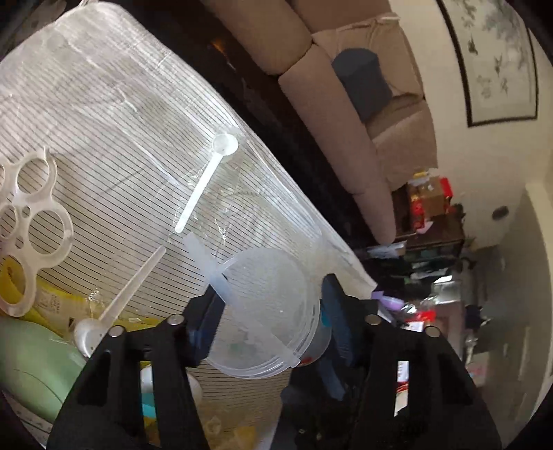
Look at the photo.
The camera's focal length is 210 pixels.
<question>In terms of distance from the camera, does point (x=189, y=230) exceed point (x=264, y=242)? (yes/no)</question>
<answer>No.</answer>
<question>is point (x=150, y=122) behind point (x=420, y=289) depth-wise
(yes/no)</question>
<answer>No.</answer>
<question>Please report the distance between the lens and point (x=403, y=251).</question>
<answer>About 203.4 centimetres.</answer>
<question>What's the distance to point (x=325, y=245) from the camera position?</question>
<answer>About 33.7 centimetres.</answer>
<question>camera to point (x=421, y=137) distance pls</question>
<answer>About 108.3 centimetres.</answer>
